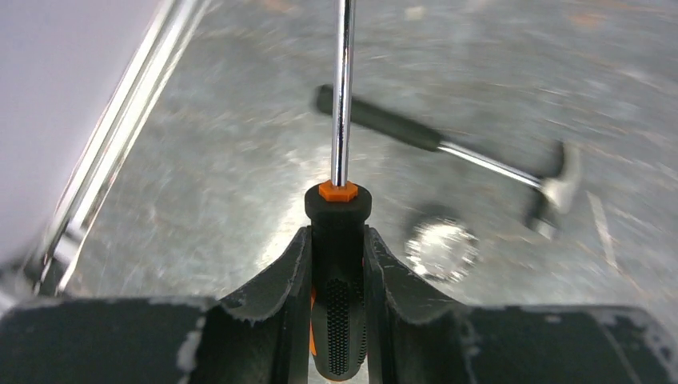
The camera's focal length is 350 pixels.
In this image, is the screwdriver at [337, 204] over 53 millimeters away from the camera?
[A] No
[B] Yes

[B]

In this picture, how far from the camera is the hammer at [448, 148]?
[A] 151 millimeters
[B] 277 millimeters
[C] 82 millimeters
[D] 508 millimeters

[B]

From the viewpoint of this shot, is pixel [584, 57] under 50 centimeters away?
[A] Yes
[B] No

[A]

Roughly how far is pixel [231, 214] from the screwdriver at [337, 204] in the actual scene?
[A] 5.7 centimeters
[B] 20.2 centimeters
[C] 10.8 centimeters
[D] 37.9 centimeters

[B]

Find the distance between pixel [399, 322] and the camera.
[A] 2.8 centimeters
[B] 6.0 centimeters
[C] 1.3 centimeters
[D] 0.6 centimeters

[B]

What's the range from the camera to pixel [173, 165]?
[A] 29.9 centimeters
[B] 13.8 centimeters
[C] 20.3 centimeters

[A]

